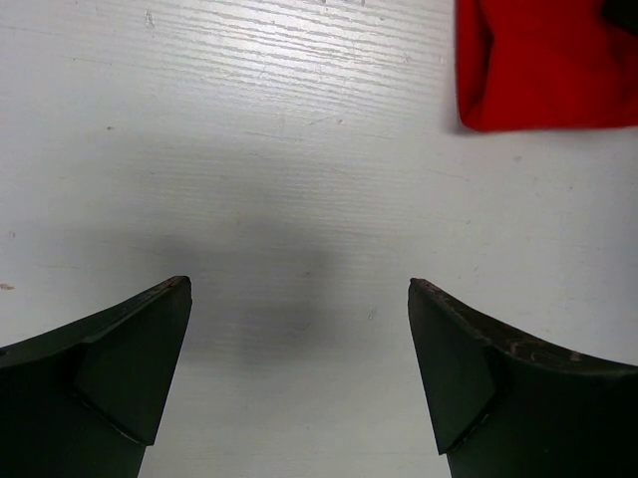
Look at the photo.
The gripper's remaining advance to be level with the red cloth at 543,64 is 4.5 in.
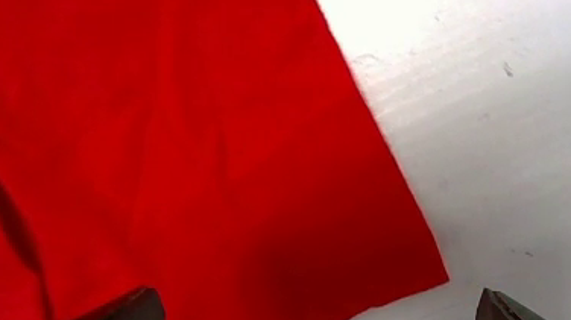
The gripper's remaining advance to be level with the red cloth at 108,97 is 2.8 in.
